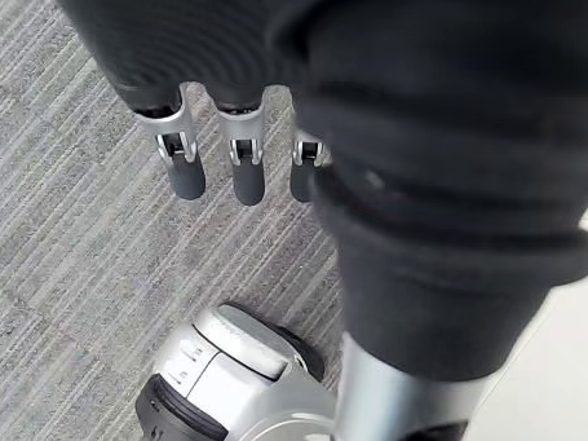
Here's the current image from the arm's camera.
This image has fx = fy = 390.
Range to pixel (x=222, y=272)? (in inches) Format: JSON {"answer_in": 24.2}
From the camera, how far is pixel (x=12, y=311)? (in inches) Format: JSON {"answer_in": 23.8}
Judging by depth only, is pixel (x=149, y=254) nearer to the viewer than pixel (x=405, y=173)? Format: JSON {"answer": false}
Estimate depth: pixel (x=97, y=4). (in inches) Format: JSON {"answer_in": 3.0}
